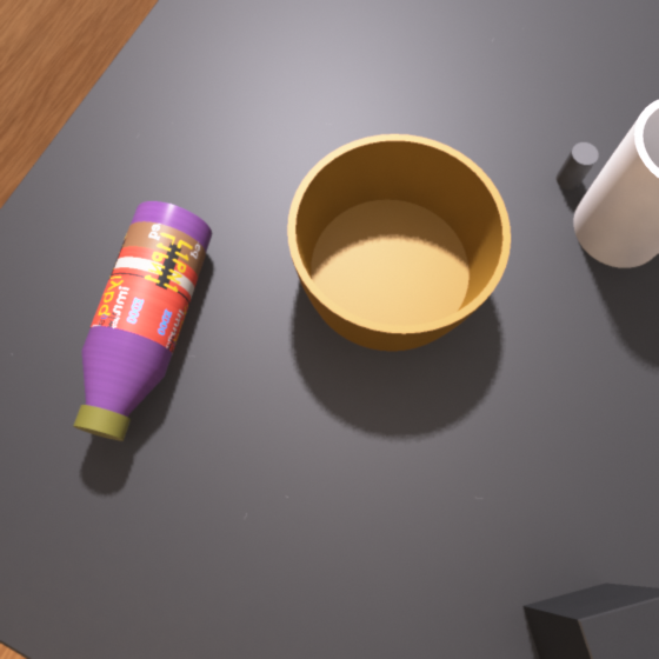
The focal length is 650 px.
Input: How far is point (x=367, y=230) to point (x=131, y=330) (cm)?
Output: 17.6
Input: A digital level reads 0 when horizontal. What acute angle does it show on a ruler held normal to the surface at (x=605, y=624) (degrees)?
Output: 90
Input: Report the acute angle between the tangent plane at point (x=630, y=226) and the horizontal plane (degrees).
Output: 89
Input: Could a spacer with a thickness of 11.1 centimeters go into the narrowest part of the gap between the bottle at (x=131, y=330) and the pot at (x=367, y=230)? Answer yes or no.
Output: No.
